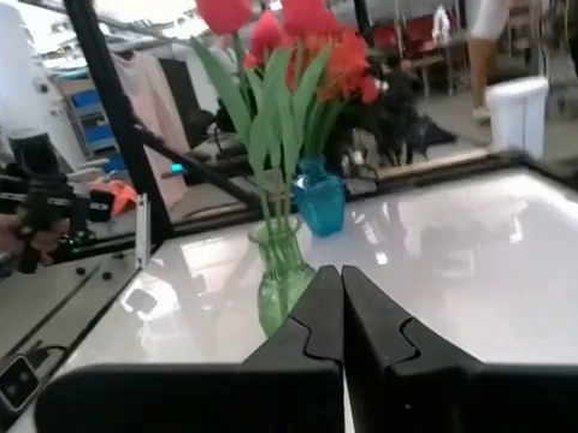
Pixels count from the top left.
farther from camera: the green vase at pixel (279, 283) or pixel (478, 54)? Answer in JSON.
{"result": "pixel (478, 54)"}

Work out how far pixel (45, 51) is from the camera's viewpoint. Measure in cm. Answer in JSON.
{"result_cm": 427.9}

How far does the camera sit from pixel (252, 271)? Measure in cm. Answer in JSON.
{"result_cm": 59.6}

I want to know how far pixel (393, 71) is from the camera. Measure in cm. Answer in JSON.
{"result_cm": 60.5}

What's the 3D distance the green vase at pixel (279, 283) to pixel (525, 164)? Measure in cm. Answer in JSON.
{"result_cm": 60.6}

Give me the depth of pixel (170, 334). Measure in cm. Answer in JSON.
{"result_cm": 48.8}

